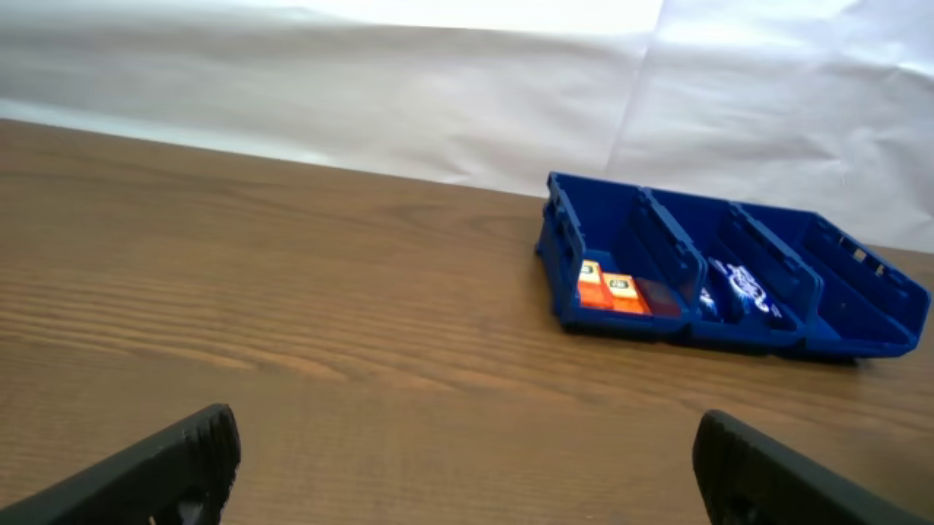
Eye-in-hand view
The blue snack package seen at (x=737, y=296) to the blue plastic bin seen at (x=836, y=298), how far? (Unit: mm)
136 mm.

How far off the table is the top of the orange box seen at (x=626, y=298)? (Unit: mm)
36 mm.

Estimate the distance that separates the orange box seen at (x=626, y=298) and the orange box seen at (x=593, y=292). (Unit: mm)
29 mm.

